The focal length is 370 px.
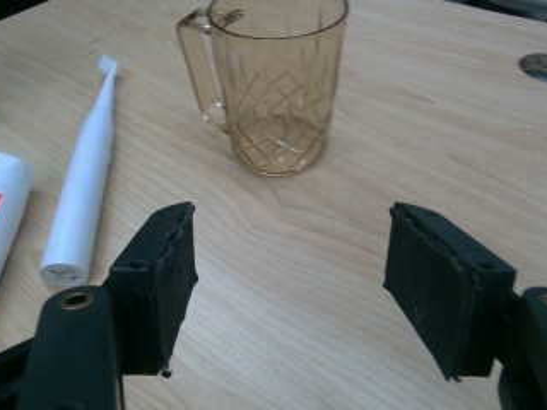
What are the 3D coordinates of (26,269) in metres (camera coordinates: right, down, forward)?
(-0.149, 0.039, 0.217)

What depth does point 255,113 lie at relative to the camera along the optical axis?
222 millimetres

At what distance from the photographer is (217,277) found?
8.30 inches

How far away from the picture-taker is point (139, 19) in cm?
42.5

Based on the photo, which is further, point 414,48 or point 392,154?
point 414,48

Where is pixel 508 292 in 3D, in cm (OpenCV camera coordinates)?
(4.4, 1.6, 7.1)

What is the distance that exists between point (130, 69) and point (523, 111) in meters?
0.346

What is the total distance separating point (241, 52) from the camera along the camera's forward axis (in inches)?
7.59

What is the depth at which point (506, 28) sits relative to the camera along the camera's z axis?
38.0 centimetres

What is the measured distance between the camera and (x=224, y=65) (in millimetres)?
208

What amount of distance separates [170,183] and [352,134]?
0.463 feet

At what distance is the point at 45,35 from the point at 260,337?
0.427 meters

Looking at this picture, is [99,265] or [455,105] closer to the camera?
[99,265]

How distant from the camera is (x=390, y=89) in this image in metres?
0.320

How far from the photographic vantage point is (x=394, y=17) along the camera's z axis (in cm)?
40.1

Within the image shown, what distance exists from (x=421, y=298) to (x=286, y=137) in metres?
0.163

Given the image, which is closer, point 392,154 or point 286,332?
point 286,332

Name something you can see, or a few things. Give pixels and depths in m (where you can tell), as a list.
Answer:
- white electric toothbrush (81,200): 0.223 m
- amber glass mug (274,81)
